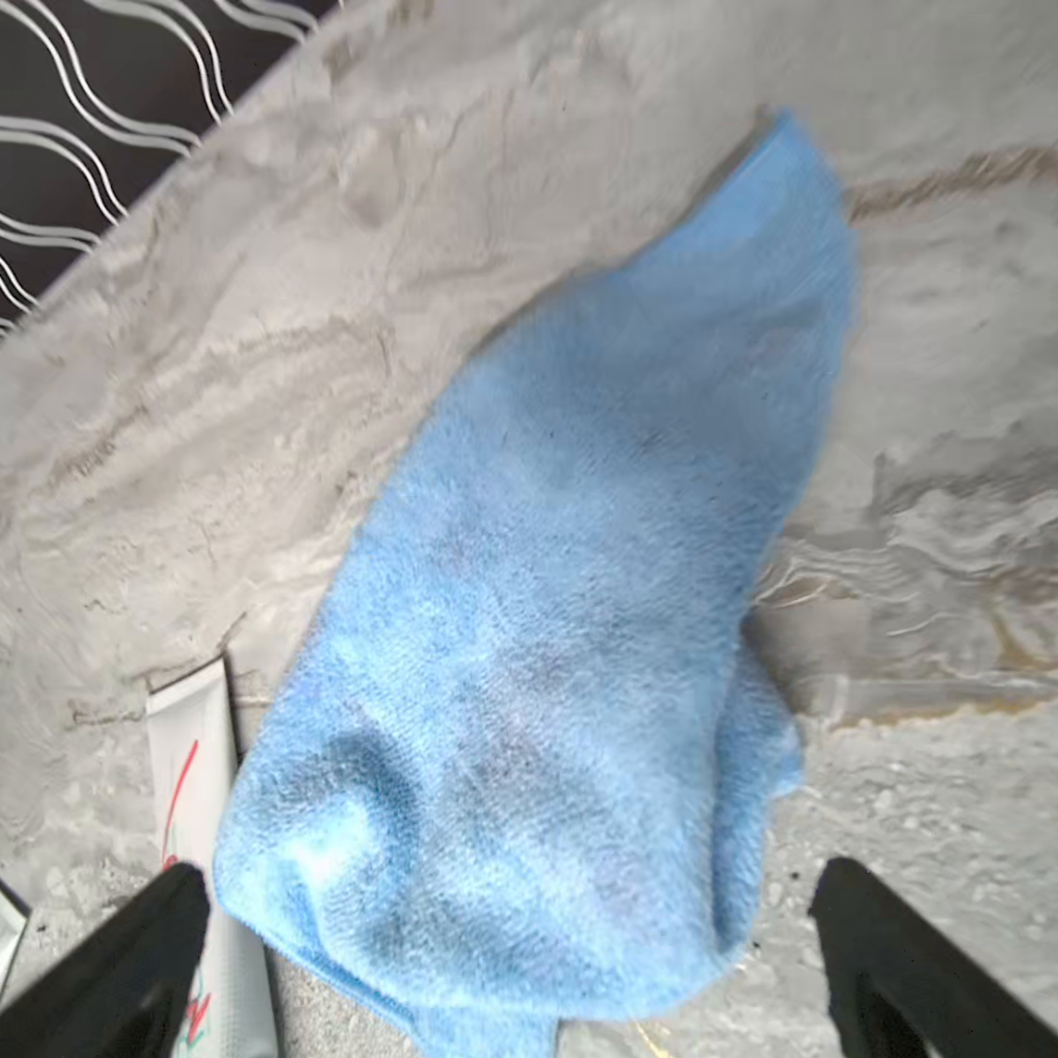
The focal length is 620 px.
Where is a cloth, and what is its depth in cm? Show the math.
Pixel: (553, 595)
Edge pixels: (406, 1031), (829, 174)
Size in pixels = √((829 - 406)² + (1031 - 174)²) = 956 px
Physical size ≈ 27.6 cm
Distance from the camera = focal length · physical size / size in pixels = 620 · 27.6 / 956 = 17.9 cm
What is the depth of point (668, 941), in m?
0.147
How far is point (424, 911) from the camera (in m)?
0.177
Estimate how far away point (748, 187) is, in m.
0.194
